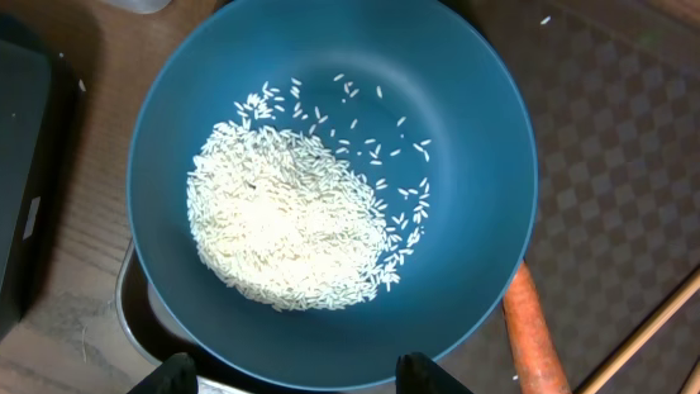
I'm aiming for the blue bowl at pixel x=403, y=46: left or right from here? right
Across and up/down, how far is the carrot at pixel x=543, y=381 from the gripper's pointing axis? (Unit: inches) 6.0 inches right, 4.8 inches down
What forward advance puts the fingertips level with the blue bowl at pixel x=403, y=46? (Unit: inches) 6.5 inches
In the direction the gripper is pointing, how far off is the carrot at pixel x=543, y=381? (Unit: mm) 114 millimeters
